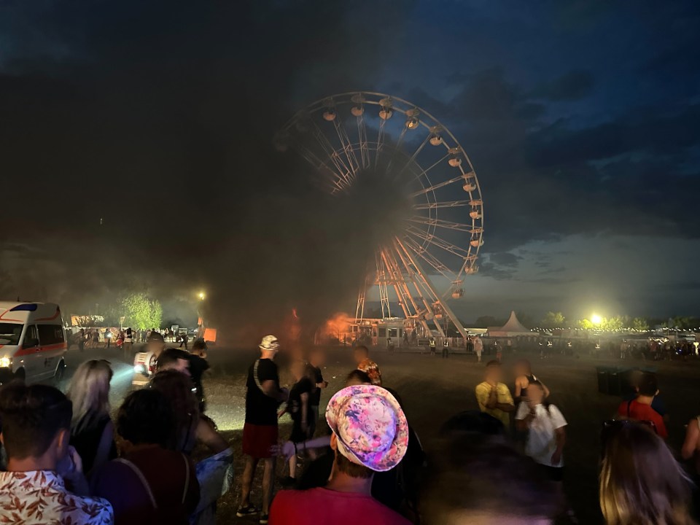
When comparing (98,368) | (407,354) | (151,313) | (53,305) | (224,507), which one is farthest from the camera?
(151,313)

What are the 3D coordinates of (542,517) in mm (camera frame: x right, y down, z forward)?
(956, 1264, 2207)

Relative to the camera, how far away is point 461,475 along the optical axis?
223 centimetres

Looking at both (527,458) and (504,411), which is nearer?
(527,458)

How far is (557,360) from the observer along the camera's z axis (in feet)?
87.2

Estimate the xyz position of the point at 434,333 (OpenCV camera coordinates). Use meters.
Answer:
(7.38, 6.17, 38.66)

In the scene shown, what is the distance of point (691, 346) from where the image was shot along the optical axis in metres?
31.7

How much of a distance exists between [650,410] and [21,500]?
459 cm

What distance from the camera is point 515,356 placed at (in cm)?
2936

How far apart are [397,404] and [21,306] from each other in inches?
504

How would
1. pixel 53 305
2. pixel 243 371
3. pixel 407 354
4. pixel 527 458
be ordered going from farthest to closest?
pixel 407 354
pixel 243 371
pixel 53 305
pixel 527 458

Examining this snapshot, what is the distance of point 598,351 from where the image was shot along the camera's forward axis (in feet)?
111

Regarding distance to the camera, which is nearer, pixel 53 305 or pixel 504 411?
pixel 504 411

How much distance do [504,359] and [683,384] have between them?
10.1 metres

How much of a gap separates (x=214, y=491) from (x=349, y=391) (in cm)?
109

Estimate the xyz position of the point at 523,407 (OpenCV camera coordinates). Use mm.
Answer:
(1824, 1526, 4668)

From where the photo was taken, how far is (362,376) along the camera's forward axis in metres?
4.01

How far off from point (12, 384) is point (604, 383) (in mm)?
14277

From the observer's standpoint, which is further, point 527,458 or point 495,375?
point 495,375

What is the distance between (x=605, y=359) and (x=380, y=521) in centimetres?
3223

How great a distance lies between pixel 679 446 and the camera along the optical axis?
7375 mm

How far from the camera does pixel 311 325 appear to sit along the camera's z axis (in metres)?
32.9

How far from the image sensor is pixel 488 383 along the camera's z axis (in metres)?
5.42
